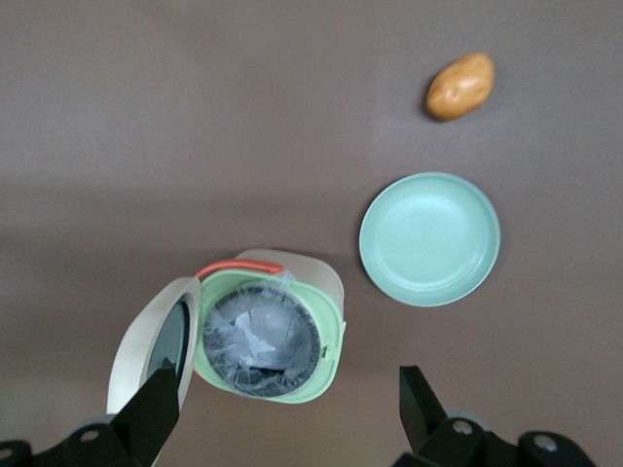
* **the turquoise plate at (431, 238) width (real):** 20.0 centimetres
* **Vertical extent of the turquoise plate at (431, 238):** 2.0 centimetres
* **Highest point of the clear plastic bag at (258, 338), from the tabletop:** 18.7 centimetres
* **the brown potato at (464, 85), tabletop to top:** 5.1 centimetres
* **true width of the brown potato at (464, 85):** 6.5 centimetres
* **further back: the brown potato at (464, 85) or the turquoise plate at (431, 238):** The turquoise plate
